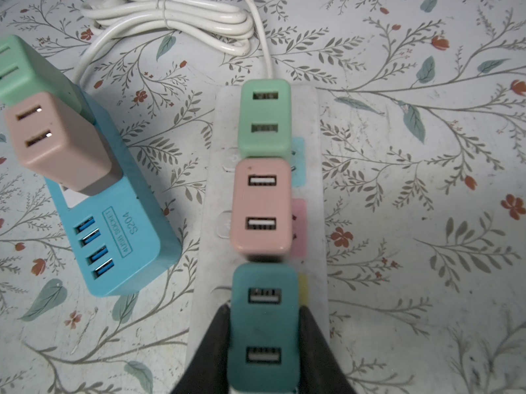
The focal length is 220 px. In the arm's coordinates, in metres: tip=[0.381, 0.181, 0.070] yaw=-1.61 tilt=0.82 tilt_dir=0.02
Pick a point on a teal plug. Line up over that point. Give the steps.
Teal plug: at (262, 327)
Where the gripper would land: (262, 318)
Error right in the image ≈ 0.001 m
Error up in the image ≈ -0.001 m
Image right, in the arm's axes = (cos(yaw), sin(yaw)) = (cos(-1.61), sin(-1.61)) = (-0.039, -0.999)
Image up, in the arm's axes = (-sin(yaw), cos(yaw)) = (0.999, -0.039)
Move = error right * image right + error up * image up = 0.001 * (-0.039, -0.999) + (-0.001) * (0.999, -0.039) = (-0.001, -0.001) m
Target = tip + move = (0.381, 0.181) + (-0.001, -0.001) = (0.380, 0.180) m
Length of the move = sqrt((-0.001)^2 + (-0.001)^2) = 0.001 m
Already lined up (within 0.02 m)? 0.001 < 0.02, so yes
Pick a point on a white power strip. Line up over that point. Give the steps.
White power strip: at (211, 204)
Where the gripper would land: (262, 318)
Error right in the image ≈ -0.035 m
Error up in the image ≈ 0.057 m
Image right, in the arm's axes = (cos(yaw), sin(yaw)) = (cos(-1.61), sin(-1.61)) = (-0.039, -0.999)
Image up, in the arm's axes = (-sin(yaw), cos(yaw)) = (0.999, -0.039)
Move = error right * image right + error up * image up = -0.035 * (-0.039, -0.999) + 0.057 * (0.999, -0.039) = (0.058, 0.033) m
Target = tip + move = (0.381, 0.181) + (0.058, 0.033) = (0.439, 0.214) m
Length of the move = sqrt(0.058^2 + 0.033^2) = 0.067 m
Already lined up (within 0.02 m)? 0.067 >= 0.02, so no
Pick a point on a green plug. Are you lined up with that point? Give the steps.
Green plug: at (265, 116)
Where the gripper would land: (262, 318)
Error right in the image ≈ 0.002 m
Error up in the image ≈ 0.083 m
Image right, in the arm's axes = (cos(yaw), sin(yaw)) = (cos(-1.61), sin(-1.61)) = (-0.039, -0.999)
Image up, in the arm's axes = (-sin(yaw), cos(yaw)) = (0.999, -0.039)
Move = error right * image right + error up * image up = 0.002 * (-0.039, -0.999) + 0.083 * (0.999, -0.039) = (0.083, -0.005) m
Target = tip + move = (0.381, 0.181) + (0.083, -0.005) = (0.464, 0.176) m
Length of the move = sqrt(0.083^2 + (-0.005)^2) = 0.083 m
Lined up (within 0.02 m)? 0.083 >= 0.02, so no
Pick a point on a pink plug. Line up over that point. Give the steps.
Pink plug: at (261, 204)
Where the gripper would land: (262, 318)
Error right in the image ≈ 0.000 m
Error up in the image ≈ 0.042 m
Image right, in the arm's axes = (cos(yaw), sin(yaw)) = (cos(-1.61), sin(-1.61)) = (-0.039, -0.999)
Image up, in the arm's axes = (-sin(yaw), cos(yaw)) = (0.999, -0.039)
Move = error right * image right + error up * image up = 0.000 * (-0.039, -0.999) + 0.042 * (0.999, -0.039) = (0.042, -0.002) m
Target = tip + move = (0.381, 0.181) + (0.042, -0.002) = (0.423, 0.179) m
Length of the move = sqrt(0.042^2 + (-0.002)^2) = 0.042 m
Already lined up (within 0.02 m)? 0.042 >= 0.02, so no
